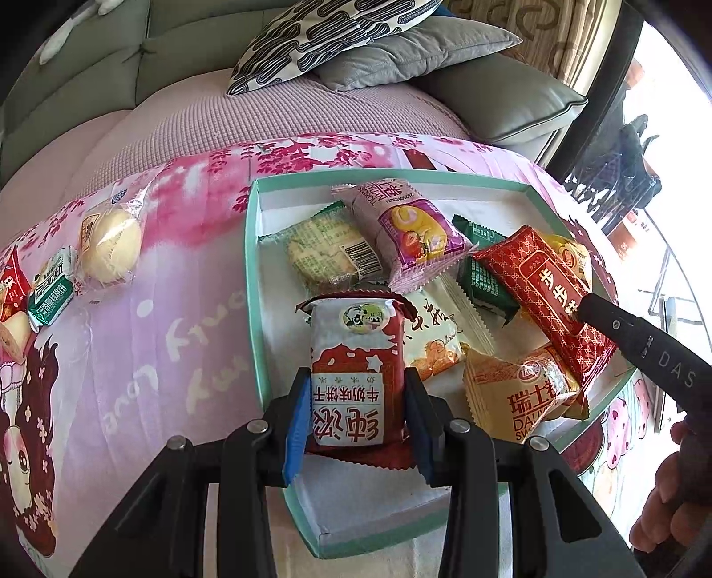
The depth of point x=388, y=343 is 11.1 cm.
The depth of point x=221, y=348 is 14.4 cm.
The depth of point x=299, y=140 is 25.5 cm.
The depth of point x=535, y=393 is 10.8 cm.
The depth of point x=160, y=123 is 27.0 cm.
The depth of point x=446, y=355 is 13.7 cm.
